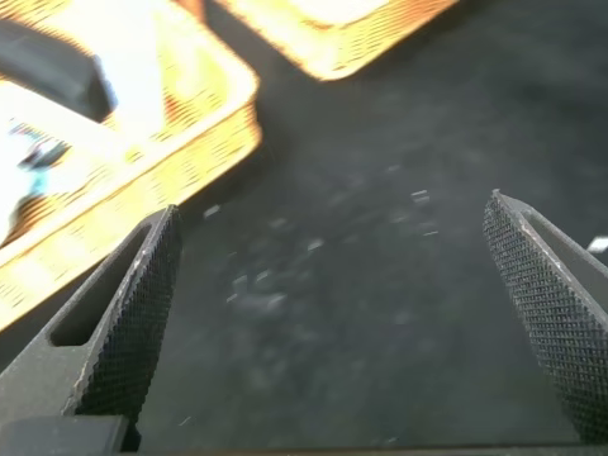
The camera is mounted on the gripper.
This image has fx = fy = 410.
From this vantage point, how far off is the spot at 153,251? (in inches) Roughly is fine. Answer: About 4 in.
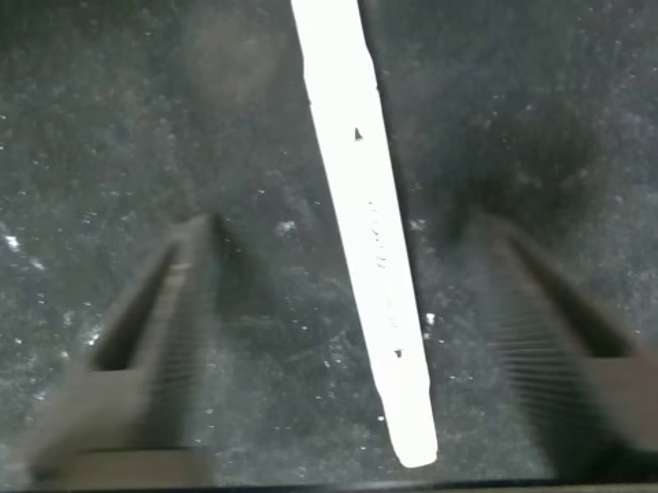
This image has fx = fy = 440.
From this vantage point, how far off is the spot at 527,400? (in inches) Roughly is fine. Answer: About 4 in.
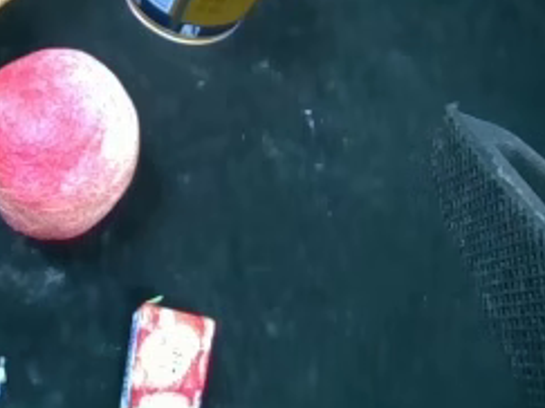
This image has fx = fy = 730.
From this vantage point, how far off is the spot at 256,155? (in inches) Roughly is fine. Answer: About 14 in.
